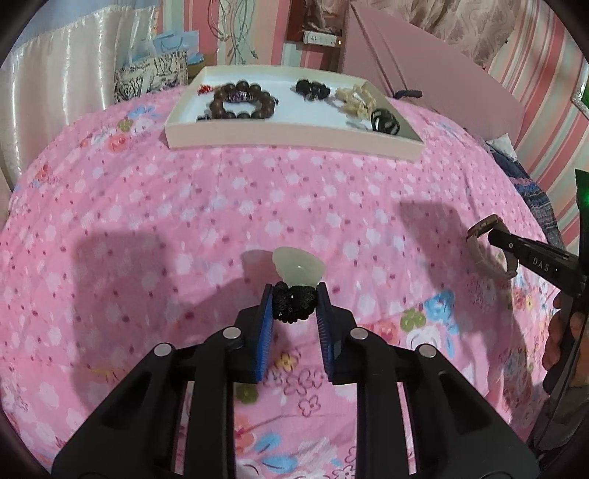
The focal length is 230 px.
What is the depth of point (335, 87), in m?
0.39
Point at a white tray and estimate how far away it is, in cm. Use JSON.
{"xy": [328, 133], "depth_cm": 23.7}
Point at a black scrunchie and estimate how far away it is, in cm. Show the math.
Pixel: (295, 303)
Edge pixels: (290, 323), (297, 285)
Size in pixels = sqrt((297 - 290)**2 + (323 - 285)**2) = 39 px
Real size ~ 2.0 cm
Distance from the camera = focal length * real size / size in pixels = 230 * 2.0 / 39 = 11.8 cm
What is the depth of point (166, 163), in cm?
20.8
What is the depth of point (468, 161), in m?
0.32
